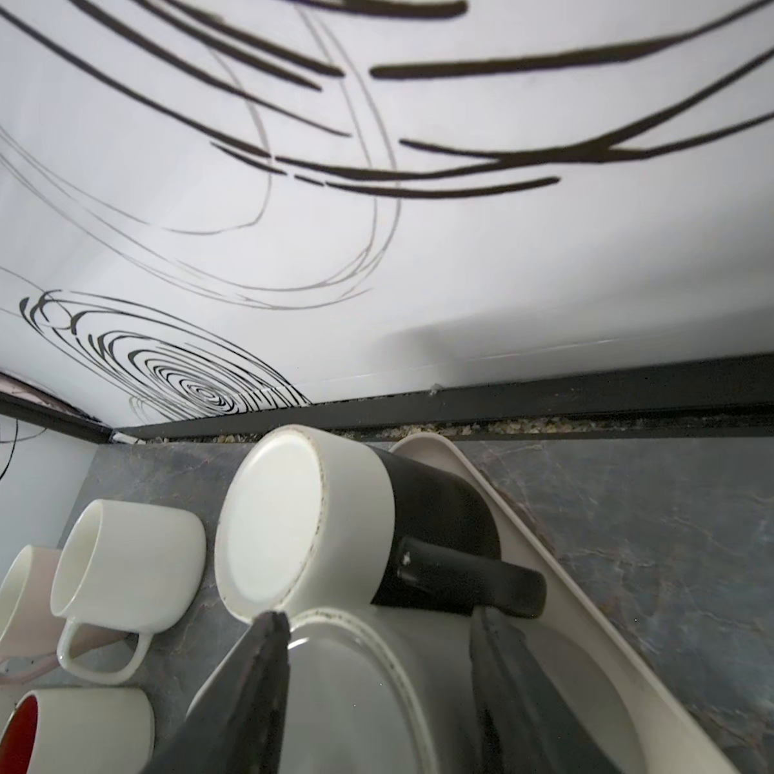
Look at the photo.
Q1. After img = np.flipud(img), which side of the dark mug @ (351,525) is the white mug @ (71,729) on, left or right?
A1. left

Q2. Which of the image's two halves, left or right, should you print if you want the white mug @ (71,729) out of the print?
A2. right

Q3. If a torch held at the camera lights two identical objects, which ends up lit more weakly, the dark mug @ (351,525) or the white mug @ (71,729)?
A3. the white mug

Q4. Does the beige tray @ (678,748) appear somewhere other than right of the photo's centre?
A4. no

